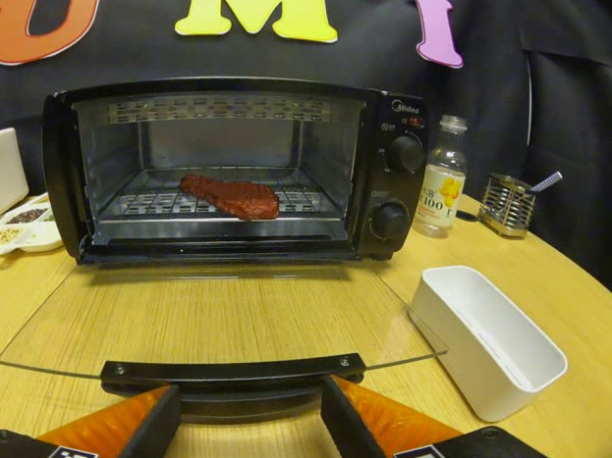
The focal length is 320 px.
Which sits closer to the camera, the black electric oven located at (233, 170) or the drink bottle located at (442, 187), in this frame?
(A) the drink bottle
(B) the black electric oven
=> (A) the drink bottle
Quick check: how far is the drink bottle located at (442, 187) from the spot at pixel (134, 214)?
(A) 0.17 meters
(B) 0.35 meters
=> (B) 0.35 meters
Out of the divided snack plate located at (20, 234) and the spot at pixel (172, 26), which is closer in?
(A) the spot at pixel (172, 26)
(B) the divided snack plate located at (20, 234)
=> (B) the divided snack plate located at (20, 234)
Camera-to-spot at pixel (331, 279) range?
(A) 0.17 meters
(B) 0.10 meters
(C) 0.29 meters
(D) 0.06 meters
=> (C) 0.29 meters
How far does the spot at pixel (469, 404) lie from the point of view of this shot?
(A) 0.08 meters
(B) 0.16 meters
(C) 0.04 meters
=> (B) 0.16 meters
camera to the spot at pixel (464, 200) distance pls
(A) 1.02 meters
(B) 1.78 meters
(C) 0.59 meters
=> (C) 0.59 meters
